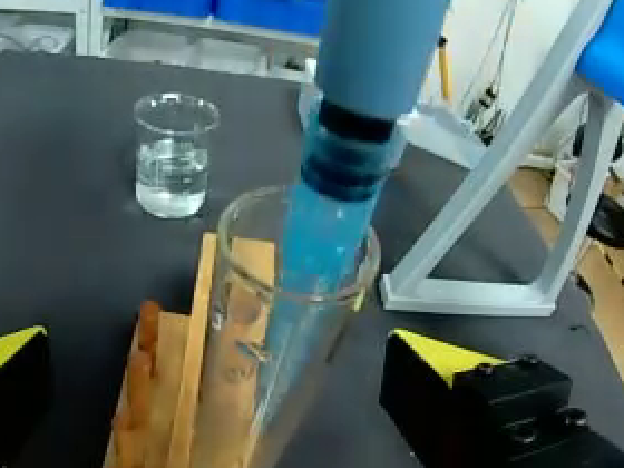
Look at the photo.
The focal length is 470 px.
point-to-point distance the spot at pixel 139,163–the spot at pixel 295,99 (cm) = 30.0
point-to-point distance the spot at pixel 32,23–the spot at pixel 297,74 (cm) = 125.9
point-to-point distance the spot at pixel 12,163–the spot at pixel 74,342 (cm) = 21.1
the spot at pixel 32,23 distance to camera (cm) = 170.1
